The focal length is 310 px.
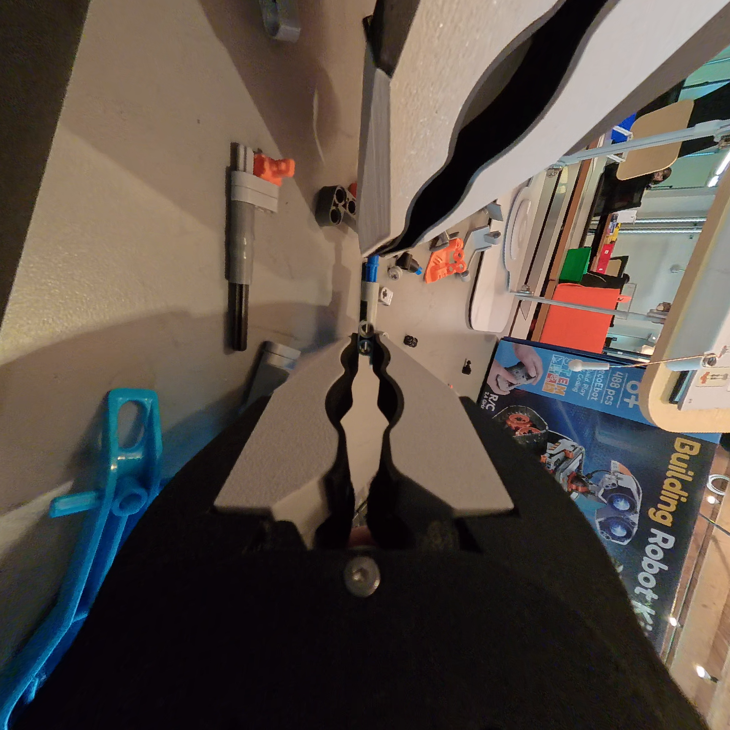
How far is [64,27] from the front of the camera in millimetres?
54

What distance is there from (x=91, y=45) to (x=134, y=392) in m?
0.08

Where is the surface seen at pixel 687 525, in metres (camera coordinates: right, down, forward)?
(0.314, 0.157, 0.299)

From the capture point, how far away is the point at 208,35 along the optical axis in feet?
0.26

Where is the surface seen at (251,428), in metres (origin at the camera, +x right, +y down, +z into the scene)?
(-0.030, 0.017, 0.082)

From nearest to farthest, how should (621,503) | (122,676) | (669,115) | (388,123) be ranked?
(122,676), (388,123), (621,503), (669,115)

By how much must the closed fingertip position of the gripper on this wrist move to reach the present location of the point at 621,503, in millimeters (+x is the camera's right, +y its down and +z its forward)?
(269, 161, 170)

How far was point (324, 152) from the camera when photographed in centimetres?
11.8

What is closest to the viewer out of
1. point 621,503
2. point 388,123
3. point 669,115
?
point 388,123

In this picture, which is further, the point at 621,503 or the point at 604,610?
the point at 621,503

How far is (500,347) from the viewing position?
41.5 centimetres

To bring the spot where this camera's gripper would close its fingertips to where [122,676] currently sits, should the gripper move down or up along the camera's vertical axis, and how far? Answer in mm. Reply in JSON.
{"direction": "down", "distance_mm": 55}

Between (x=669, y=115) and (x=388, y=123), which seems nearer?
(x=388, y=123)

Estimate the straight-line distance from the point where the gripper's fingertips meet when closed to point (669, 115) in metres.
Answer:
2.35

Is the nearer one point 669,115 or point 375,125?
point 375,125

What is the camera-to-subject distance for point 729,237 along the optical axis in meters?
0.22

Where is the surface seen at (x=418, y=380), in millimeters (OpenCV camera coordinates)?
(17, 5, 100)

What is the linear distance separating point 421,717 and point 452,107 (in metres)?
0.11

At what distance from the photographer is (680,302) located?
245mm

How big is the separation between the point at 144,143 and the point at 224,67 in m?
0.03

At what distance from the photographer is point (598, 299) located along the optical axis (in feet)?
4.91

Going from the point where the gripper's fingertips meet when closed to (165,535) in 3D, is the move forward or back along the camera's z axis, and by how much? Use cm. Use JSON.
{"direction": "back", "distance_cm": 9.4}

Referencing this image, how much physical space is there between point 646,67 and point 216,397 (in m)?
0.14

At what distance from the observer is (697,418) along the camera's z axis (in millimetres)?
281

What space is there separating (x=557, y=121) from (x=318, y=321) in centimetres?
10.2

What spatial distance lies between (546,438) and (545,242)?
0.35 m

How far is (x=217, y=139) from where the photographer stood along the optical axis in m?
0.09
